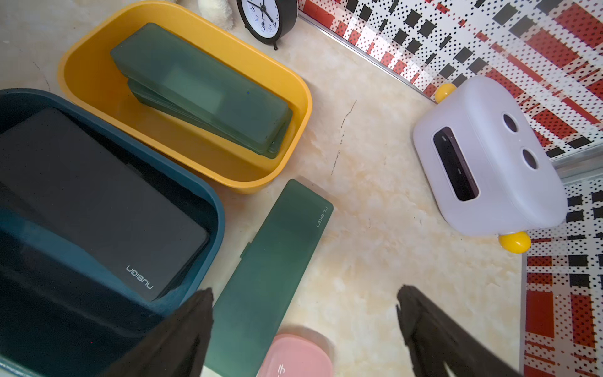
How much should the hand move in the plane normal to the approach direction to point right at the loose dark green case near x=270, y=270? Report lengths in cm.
4 centimeters left, 10 centimeters down.
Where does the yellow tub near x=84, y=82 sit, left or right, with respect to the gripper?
Left.
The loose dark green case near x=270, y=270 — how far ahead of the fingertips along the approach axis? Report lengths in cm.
About 11 centimeters.
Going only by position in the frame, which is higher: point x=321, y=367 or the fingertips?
The fingertips.
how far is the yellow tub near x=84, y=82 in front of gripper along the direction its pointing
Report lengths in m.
About 0.19 meters.
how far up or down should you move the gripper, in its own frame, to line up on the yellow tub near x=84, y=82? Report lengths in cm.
8 centimeters up.
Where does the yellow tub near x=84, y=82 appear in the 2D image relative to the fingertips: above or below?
Above.
